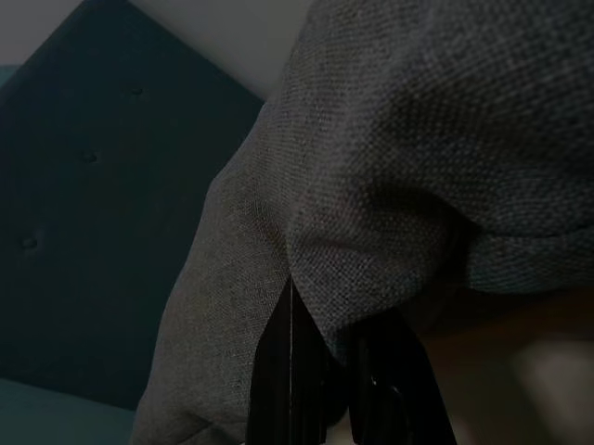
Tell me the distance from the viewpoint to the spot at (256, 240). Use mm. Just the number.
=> 119
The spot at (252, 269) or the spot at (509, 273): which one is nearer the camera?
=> spot at (509, 273)
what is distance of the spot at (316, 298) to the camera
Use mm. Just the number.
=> 72
